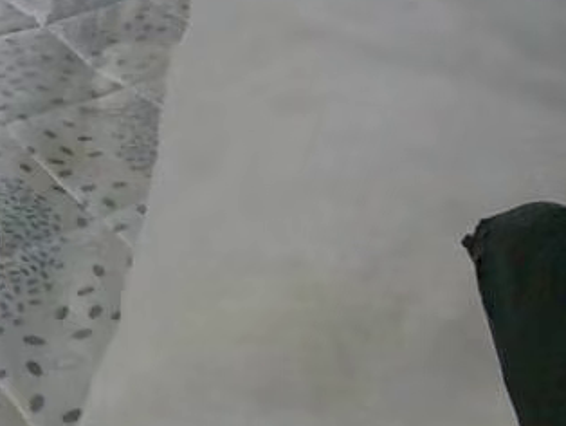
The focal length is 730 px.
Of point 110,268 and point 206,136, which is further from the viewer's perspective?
point 110,268

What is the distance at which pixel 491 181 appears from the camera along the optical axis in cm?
19.0

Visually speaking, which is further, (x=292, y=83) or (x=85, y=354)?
(x=85, y=354)

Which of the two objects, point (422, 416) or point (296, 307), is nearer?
point (422, 416)

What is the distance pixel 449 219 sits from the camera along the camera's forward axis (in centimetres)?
18.6

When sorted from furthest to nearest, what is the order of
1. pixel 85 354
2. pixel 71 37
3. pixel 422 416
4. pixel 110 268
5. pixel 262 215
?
pixel 71 37 > pixel 110 268 > pixel 85 354 > pixel 262 215 > pixel 422 416

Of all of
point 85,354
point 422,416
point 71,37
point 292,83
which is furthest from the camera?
point 71,37

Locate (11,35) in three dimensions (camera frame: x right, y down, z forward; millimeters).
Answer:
(-198, -130, 513)

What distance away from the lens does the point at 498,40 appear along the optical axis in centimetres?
22.8

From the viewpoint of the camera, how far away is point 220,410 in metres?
0.17

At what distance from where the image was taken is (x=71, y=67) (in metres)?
0.49

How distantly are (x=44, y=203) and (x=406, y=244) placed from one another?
0.25 metres

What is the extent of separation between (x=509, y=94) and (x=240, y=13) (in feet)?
0.42

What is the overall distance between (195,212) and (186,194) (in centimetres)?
1.4

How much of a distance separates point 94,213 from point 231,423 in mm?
235

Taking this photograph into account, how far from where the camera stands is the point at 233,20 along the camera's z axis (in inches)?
11.68

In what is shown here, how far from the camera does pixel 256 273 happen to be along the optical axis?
19.3cm

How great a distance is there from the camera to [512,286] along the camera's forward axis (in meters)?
0.10

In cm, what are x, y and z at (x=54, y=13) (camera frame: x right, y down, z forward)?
(-17.7, -15.5, 54.8)

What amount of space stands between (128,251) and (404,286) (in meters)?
0.22

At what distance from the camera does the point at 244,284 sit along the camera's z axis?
193 millimetres

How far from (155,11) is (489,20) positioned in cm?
38.7

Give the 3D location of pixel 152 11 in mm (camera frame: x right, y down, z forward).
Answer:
(-104, -160, 571)
